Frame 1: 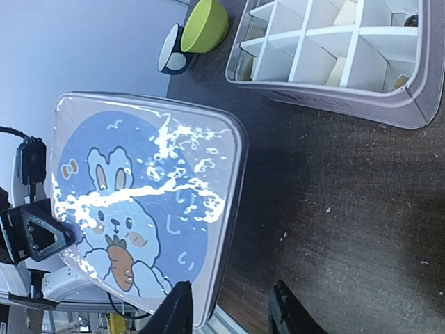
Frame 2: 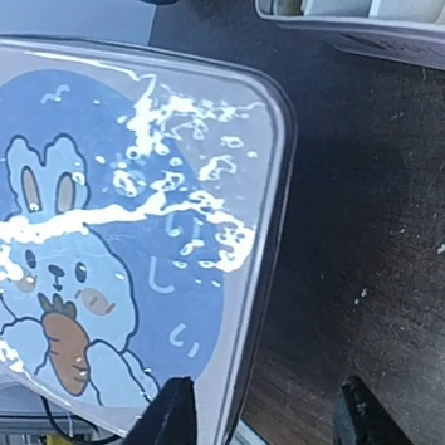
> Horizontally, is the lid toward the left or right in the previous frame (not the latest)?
Left.
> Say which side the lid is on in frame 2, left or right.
Left.
